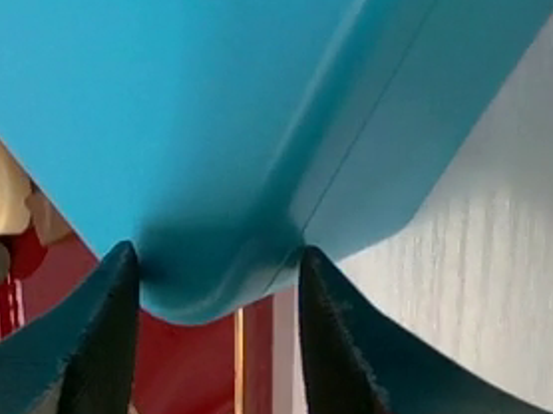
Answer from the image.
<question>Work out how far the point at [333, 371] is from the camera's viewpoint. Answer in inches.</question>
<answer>I'd estimate 4.0 inches.</answer>
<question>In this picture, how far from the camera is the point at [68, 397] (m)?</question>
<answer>Estimated at 0.082 meters.</answer>
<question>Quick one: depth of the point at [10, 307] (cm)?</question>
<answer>The depth is 31.5 centimeters.</answer>
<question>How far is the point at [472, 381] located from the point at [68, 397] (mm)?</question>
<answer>Just about 44 millimeters.</answer>
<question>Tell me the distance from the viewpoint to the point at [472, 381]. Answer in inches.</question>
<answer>Maybe 3.5 inches.</answer>
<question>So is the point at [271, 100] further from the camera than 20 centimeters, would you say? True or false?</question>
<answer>False</answer>
